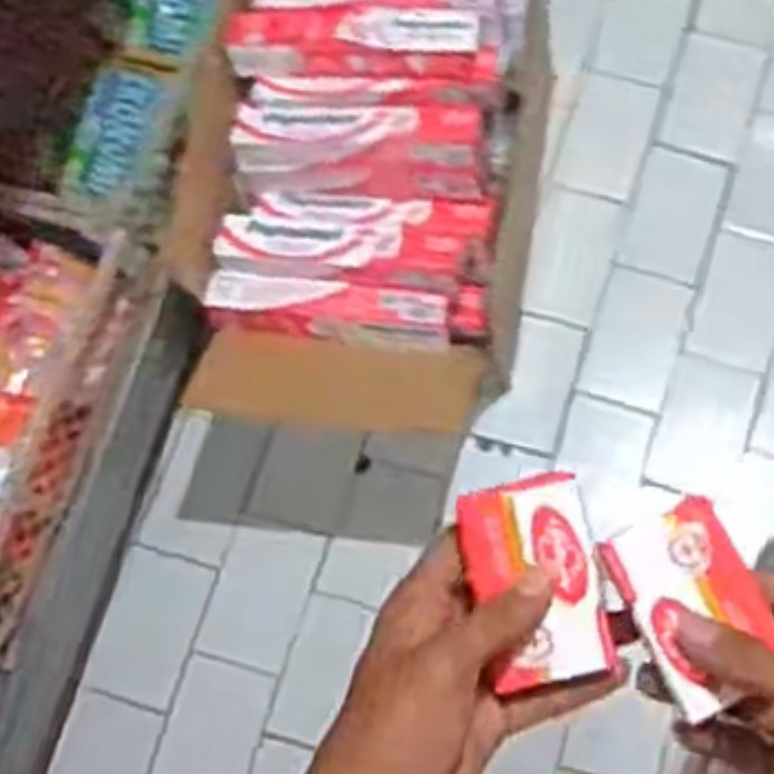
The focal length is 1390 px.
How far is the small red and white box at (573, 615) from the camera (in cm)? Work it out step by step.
Endpoints: (507, 482), (557, 684)
True size ≈ 8.0 cm
Size in the image = √((557 − 507)² + (684 − 482)²) = 208 px
Depth = focal length × true size ÷ size in the image = 1390 × 8.0 ÷ 208 = 53.5 cm
